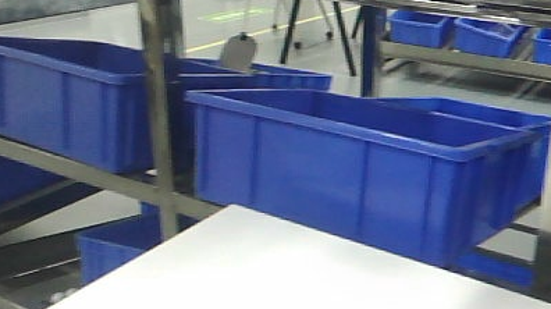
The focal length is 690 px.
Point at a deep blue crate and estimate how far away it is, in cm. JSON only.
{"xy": [411, 181], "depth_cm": 90.2}
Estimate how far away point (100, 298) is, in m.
0.750
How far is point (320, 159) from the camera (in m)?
0.964
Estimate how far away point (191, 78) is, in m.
1.230
